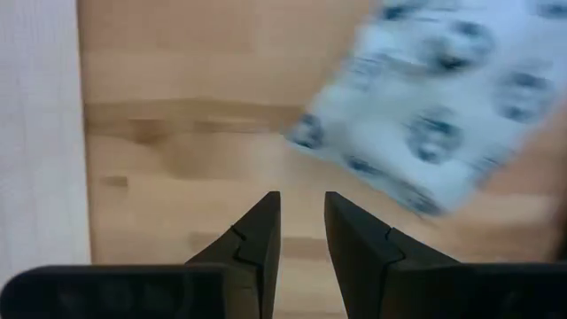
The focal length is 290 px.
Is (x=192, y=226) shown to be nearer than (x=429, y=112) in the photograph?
No

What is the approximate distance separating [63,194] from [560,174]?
0.35m

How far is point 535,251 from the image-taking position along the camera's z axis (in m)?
0.22

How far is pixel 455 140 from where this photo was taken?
0.15m

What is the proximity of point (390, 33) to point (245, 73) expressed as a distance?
0.09 meters

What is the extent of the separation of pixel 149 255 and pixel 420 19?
0.25m

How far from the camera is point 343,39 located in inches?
7.15

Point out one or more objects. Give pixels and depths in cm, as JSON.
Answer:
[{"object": "pouch", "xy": [435, 124], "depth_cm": 15.0}]

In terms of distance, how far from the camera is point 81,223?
0.22 metres

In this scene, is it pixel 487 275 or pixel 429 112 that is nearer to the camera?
pixel 487 275

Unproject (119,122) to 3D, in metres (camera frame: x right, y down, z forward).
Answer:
(-0.117, -0.027, 0.204)

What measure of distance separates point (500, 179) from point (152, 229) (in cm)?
26.2

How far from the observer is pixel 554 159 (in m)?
0.19

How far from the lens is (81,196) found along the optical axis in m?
0.21

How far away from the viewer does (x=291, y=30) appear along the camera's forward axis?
18.3cm

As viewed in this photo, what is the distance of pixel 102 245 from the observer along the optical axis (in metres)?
0.23

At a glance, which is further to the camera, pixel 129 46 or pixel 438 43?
pixel 129 46

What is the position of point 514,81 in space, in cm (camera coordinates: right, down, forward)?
(11.7, -4.0, 14.4)
